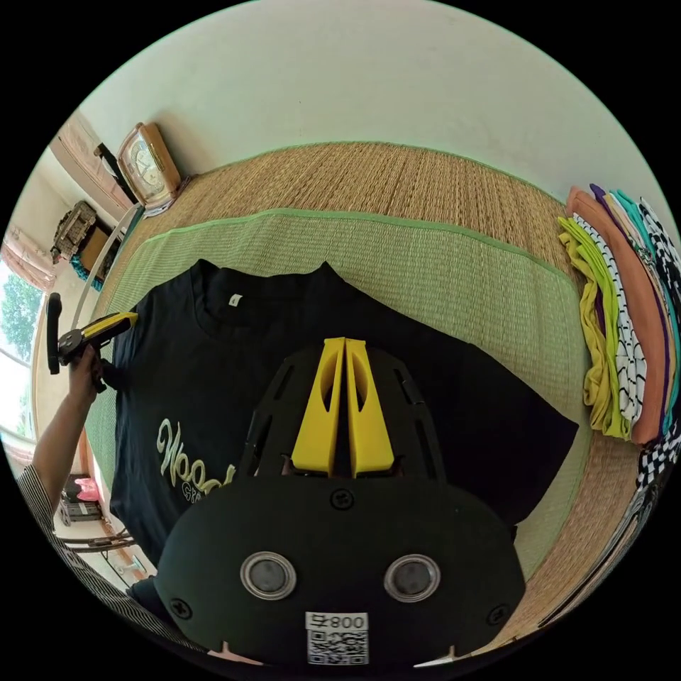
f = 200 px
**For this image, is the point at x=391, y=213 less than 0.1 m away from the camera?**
No

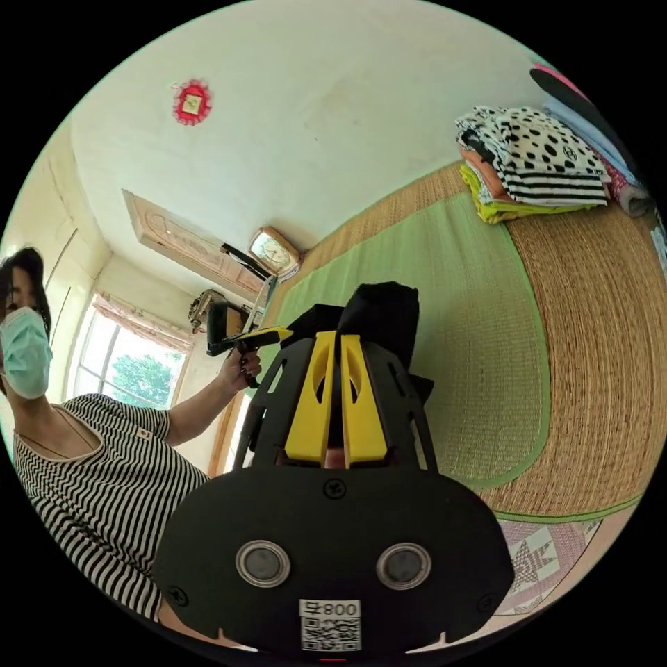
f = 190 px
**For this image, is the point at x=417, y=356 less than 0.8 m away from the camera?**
Yes

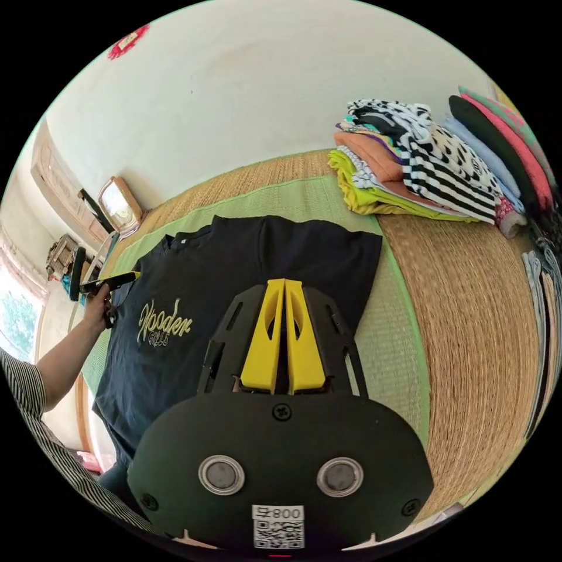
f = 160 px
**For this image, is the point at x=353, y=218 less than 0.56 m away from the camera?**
Yes

